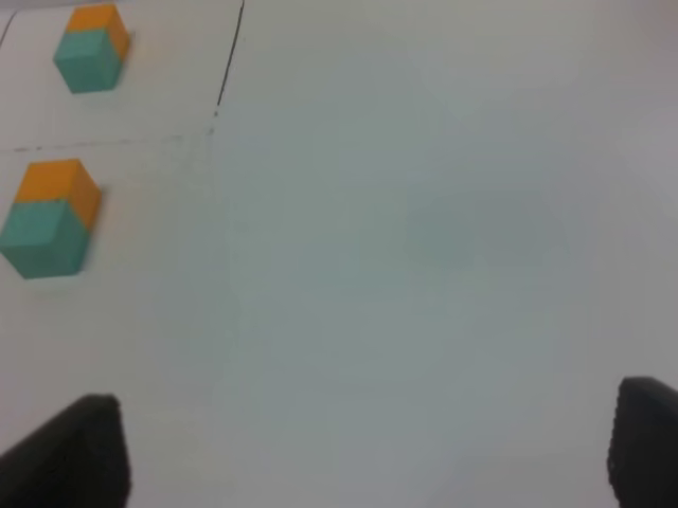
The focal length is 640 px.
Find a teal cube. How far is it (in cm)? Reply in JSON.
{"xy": [43, 237], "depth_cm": 43.0}
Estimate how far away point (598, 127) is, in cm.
49.7
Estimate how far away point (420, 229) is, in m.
0.452
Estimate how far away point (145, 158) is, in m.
0.528
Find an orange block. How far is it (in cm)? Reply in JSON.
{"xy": [50, 180], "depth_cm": 46.6}
